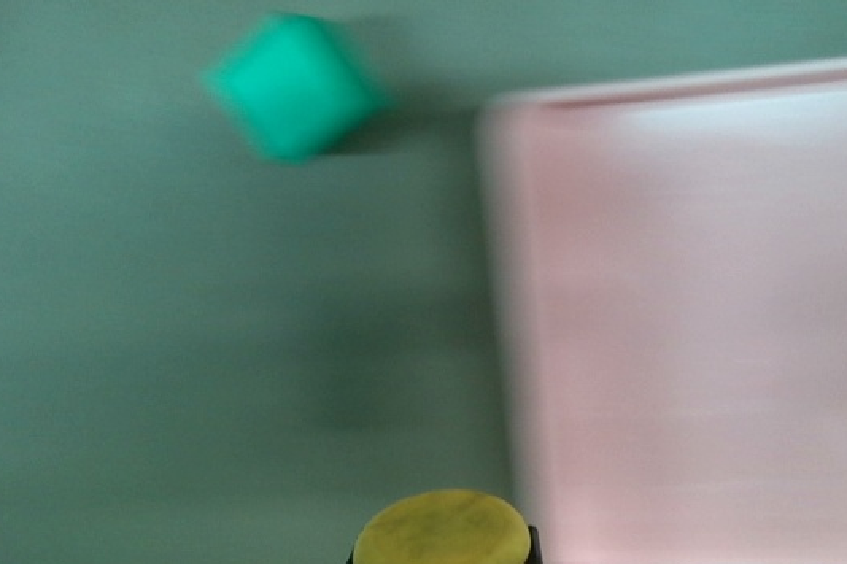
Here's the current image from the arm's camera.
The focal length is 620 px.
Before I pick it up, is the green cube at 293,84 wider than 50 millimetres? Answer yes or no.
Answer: yes
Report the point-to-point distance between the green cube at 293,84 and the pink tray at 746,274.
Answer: Roughly 243 millimetres.
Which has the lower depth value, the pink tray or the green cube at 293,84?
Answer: The green cube is nearer the lens.
